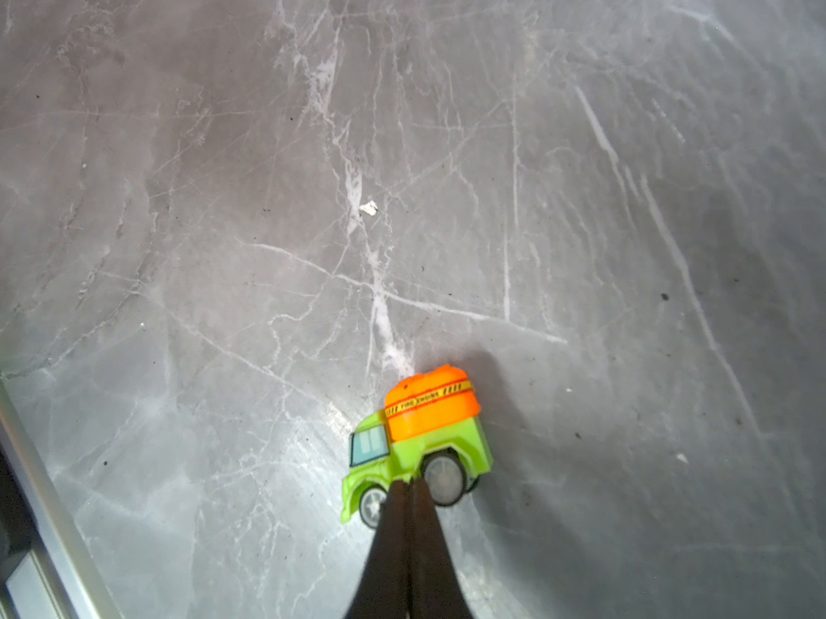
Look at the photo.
<question>Quick question, how long is the orange tank @ <435, 407>? Round it.</question>
<answer>3 cm</answer>
<question>Could you estimate how far the aluminium rail @ <2, 427> is from the camera? Round it.</question>
<answer>19 cm</answer>
